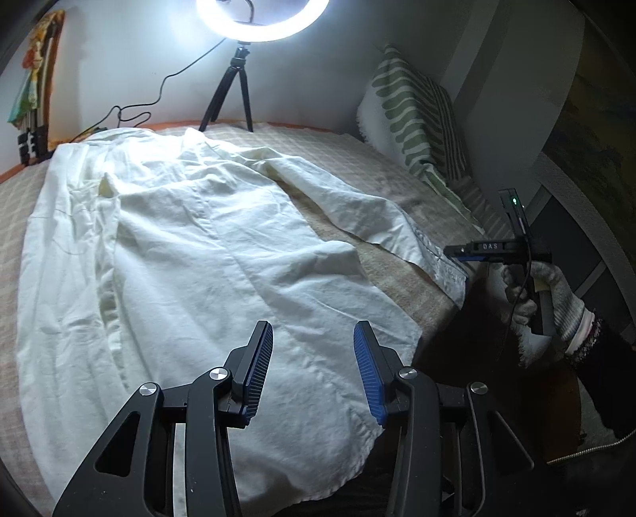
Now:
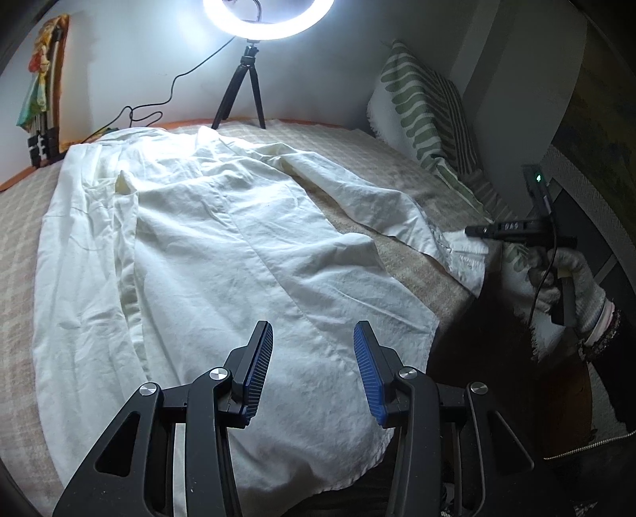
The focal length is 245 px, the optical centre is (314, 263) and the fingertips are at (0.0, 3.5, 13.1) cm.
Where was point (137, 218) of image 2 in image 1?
[118, 222]
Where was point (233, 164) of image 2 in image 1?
[217, 168]
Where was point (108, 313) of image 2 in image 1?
[87, 319]
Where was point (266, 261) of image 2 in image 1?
[245, 269]
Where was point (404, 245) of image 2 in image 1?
[388, 253]
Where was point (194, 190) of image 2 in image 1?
[176, 194]
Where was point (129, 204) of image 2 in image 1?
[111, 207]
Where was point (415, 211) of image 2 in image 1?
[400, 218]
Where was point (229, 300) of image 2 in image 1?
[207, 309]
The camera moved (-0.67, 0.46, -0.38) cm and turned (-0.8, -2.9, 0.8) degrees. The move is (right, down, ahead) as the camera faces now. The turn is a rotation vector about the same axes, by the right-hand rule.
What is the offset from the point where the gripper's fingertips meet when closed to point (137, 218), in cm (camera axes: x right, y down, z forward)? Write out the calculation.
Same point in image 1: (118, 222)
Lens distortion: too large to triangulate
Depth ≈ 18.1 cm
Right of the camera ≈ -16.5 cm
Down from the camera ≈ -4.2 cm
From the fingertips = (right, down, depth) − fingertips = (-16.5, -4.2, 18.1) − (0.0, 3.5, 13.1) = (-16.5, -7.7, 5.0) cm
If I closed now, would that point be between the fingertips? no
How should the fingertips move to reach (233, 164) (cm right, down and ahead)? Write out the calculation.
Same point in image 1: (217, 168)
Lens distortion: too large to triangulate
Depth ≈ 29.2 cm
Right of the camera ≈ -10.6 cm
Down from the camera ≈ -13.1 cm
From the fingertips = (right, down, depth) − fingertips = (-10.6, -13.1, 29.2) − (0.0, 3.5, 13.1) = (-10.6, -16.6, 16.1) cm
If I closed now, would that point be between the fingertips? no
